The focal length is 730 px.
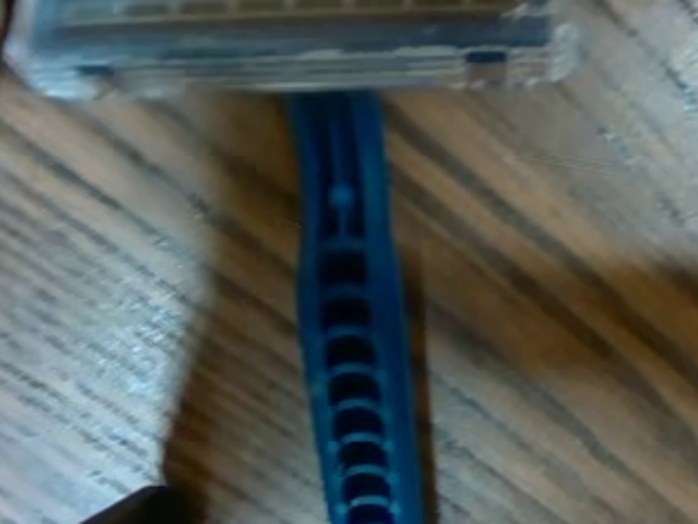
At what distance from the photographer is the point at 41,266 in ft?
0.30

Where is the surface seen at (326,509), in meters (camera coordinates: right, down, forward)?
(-0.003, 0.032, 0.094)

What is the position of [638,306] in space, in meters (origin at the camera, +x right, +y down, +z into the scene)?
(0.033, 0.005, 0.078)

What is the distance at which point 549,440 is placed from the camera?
87 mm

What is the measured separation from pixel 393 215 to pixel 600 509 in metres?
0.05

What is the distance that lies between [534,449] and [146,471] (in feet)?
0.17

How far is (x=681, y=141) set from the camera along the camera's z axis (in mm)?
71

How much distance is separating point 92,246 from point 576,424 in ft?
0.20

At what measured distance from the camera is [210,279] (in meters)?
0.09

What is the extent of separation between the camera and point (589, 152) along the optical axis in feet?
0.24

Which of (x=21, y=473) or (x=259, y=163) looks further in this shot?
(x=21, y=473)

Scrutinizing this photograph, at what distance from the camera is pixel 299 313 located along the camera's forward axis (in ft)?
0.28

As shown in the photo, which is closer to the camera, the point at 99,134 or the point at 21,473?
the point at 99,134

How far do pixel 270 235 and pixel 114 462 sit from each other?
4.0 centimetres

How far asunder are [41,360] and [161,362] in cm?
1.5

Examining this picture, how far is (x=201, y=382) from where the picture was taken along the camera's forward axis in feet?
0.30

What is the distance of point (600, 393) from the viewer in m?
0.08

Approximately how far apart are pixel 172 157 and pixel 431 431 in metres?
0.04

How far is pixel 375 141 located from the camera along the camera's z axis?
76mm

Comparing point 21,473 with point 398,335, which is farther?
point 21,473

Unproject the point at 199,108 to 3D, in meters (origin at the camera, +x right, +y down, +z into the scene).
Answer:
(-0.015, -0.016, 0.079)
